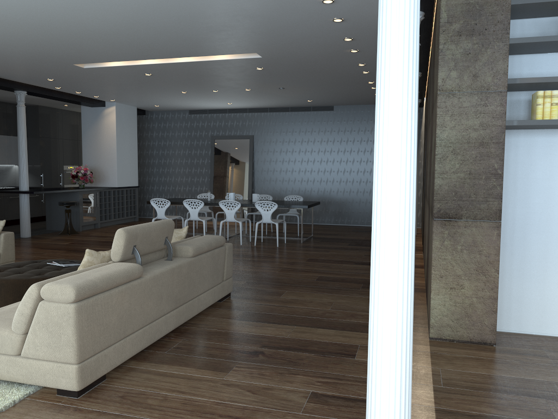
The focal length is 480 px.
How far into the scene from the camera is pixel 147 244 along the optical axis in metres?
3.97

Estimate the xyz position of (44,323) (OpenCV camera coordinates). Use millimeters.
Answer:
(-1425, 690, 2936)

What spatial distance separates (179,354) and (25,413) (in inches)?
44.2

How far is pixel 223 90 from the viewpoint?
9.92m

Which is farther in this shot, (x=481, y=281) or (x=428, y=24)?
(x=428, y=24)

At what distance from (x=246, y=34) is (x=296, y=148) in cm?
675

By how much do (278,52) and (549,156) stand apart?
3.85m

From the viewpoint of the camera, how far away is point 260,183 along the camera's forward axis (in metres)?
12.8

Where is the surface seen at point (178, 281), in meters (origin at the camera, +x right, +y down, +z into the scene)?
(-0.85, 0.61, 4.10)

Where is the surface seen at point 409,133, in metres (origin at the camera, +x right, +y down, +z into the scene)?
(0.51, -0.29, 1.88)

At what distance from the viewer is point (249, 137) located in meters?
12.7

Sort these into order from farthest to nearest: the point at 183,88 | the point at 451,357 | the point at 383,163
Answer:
the point at 183,88, the point at 451,357, the point at 383,163

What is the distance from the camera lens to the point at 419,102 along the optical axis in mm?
10298

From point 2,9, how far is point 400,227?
4.91 metres

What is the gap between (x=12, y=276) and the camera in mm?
4631

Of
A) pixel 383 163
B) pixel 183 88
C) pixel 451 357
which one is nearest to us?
pixel 383 163

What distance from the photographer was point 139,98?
1108 cm

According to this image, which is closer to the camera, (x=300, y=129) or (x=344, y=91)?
(x=344, y=91)

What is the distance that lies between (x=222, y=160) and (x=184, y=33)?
23.9ft

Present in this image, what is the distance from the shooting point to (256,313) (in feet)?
15.4

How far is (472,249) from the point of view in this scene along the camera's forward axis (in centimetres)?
385

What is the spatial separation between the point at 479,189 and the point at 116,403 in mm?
3011

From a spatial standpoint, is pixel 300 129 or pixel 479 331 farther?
pixel 300 129
